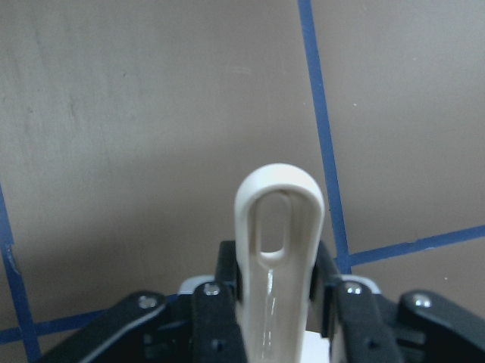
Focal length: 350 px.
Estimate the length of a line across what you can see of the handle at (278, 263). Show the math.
Physical size ≈ 3.0 cm
Edges: (238, 263), (314, 263)
Apparent size = 314 − 238 = 76 px
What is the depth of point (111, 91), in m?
0.247
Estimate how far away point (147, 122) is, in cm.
25.0
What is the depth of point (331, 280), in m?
0.121
